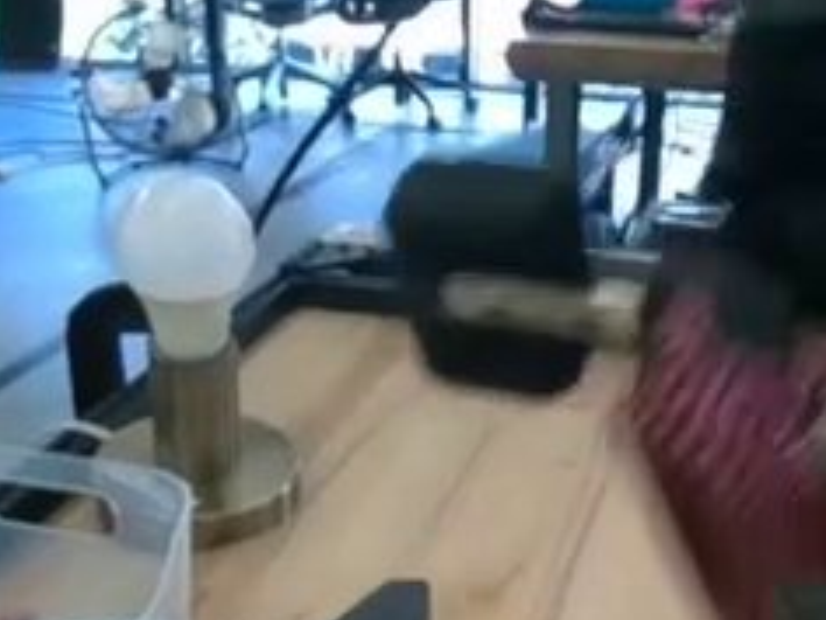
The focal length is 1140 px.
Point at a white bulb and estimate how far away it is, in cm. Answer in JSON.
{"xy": [187, 253], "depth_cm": 47.1}
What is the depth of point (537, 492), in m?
0.557
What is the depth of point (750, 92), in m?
0.201
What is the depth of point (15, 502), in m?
0.503
